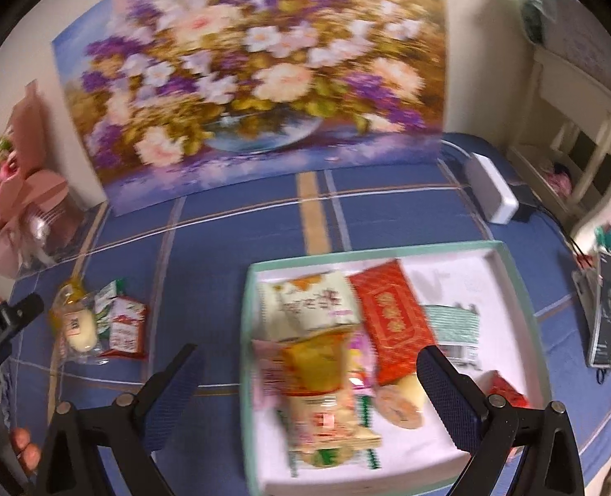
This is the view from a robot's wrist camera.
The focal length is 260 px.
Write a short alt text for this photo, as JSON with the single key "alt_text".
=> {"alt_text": "A robot gripper's view of a table with packaged snacks in a tray, more packets to the left, and a floral painting behind."}
Looking at this photo, is point (102,325) farther from the camera than point (383,64)? Write 1 for yes and 0 for no.
=> 0
Give me the range from the camera to the white power strip near (490,185).
=> Its depth is about 11.4 inches.
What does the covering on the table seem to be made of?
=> It seems to be made of fabric, like a cloth tablecloth.
Estimate how far point (244,244) lies from the white power strip near (490,185) in the physical scene.
=> I get 13.9 inches.
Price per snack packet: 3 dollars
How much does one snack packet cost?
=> One snack packet costs 3 dollars.
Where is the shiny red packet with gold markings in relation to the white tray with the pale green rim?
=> The shiny red packet is in the tray.
